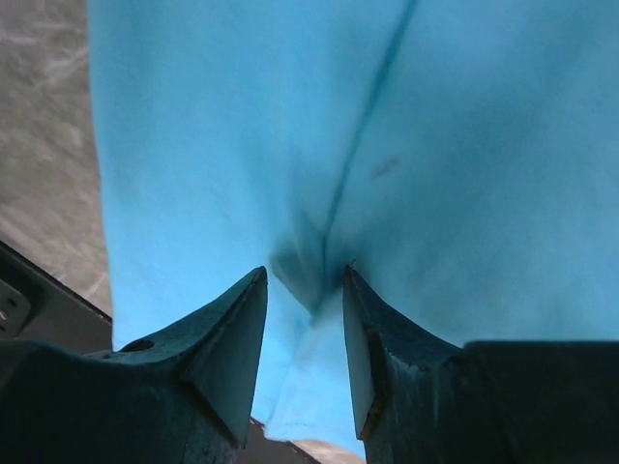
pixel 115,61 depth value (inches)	5
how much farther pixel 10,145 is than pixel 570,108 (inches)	2
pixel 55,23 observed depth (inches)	5
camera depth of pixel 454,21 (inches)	4
